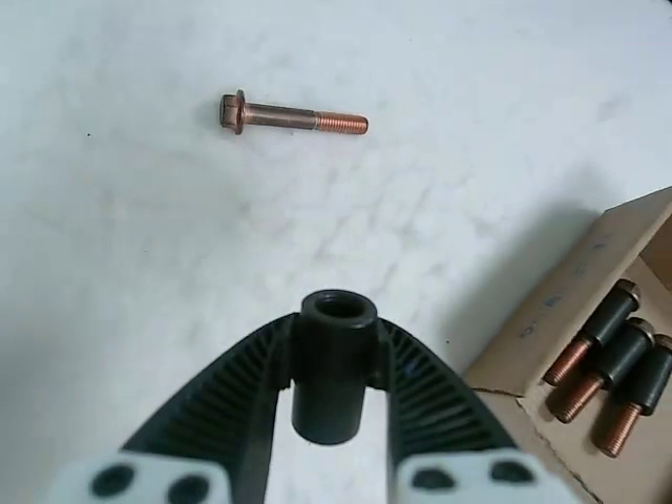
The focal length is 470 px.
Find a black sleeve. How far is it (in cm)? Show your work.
Location: (335, 378)
Edge pixels: (339, 290), (339, 443)
Span in pixels = 443 − 290 = 153 px
Physical span ≈ 4.2 cm
Depth = focal length × physical span ÷ span in pixels = 470 × 4.2 ÷ 153 = 12.9 cm
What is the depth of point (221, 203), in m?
0.219
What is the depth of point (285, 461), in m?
0.203
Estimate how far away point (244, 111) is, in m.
0.219
